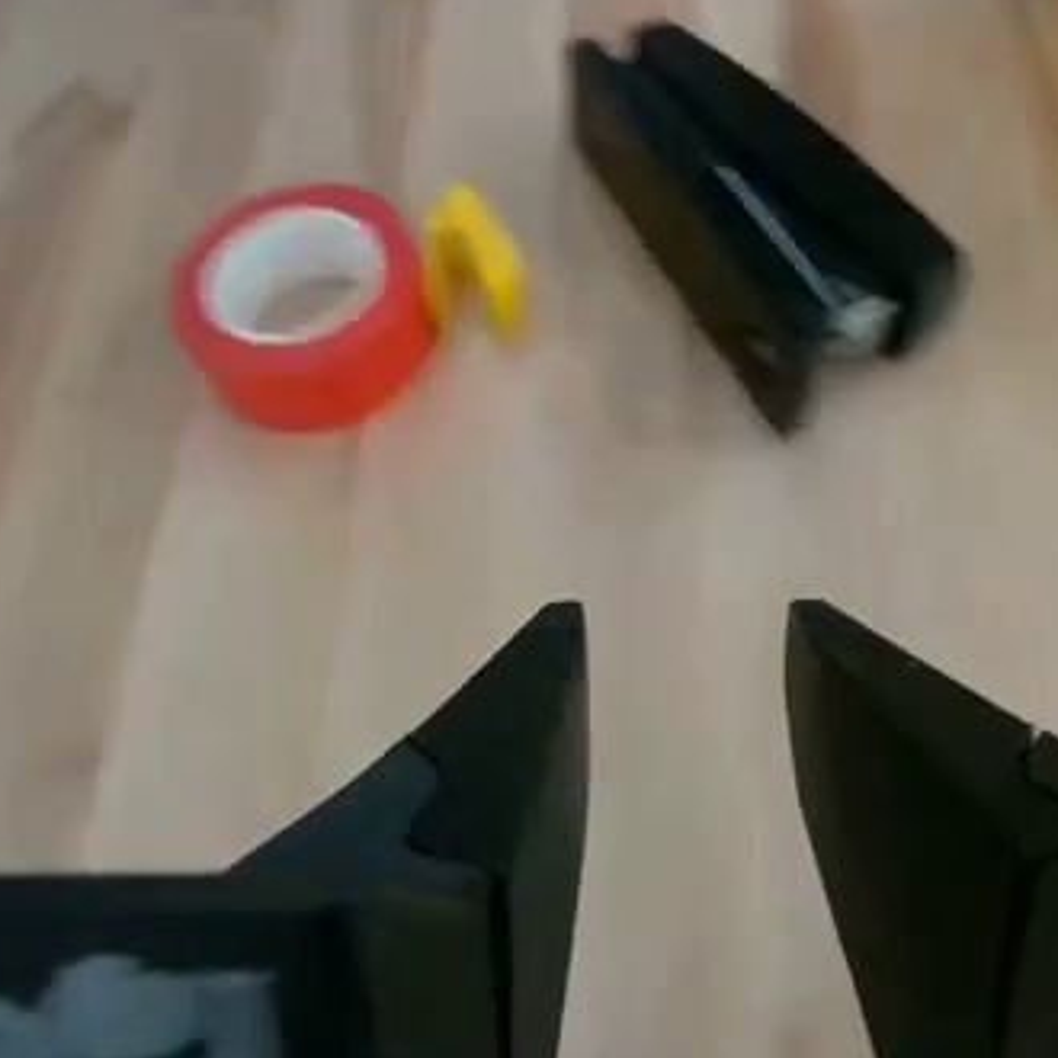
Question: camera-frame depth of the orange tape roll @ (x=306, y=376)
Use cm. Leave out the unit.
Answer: 24.2

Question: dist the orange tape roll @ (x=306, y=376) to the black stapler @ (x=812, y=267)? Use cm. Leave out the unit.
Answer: 11.9

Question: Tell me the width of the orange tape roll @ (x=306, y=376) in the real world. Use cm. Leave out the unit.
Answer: 5.8

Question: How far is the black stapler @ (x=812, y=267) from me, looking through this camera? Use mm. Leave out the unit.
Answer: 240

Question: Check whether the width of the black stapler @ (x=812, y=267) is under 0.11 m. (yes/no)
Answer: yes

